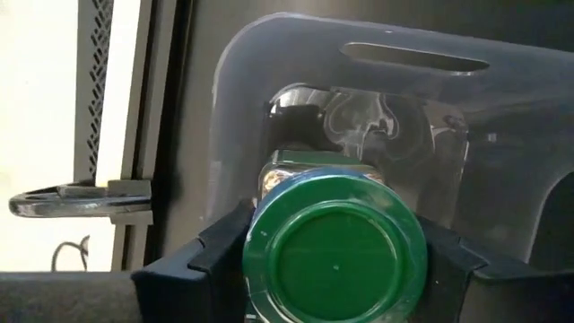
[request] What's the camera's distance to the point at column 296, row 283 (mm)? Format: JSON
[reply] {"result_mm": 66}
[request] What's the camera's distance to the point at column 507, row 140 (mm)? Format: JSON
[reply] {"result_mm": 171}
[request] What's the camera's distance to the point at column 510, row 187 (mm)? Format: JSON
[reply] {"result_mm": 175}
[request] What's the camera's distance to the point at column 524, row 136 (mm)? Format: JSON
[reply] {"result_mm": 171}
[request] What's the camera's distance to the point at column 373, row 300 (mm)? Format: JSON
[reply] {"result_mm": 67}
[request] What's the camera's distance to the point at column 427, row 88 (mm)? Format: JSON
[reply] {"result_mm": 164}
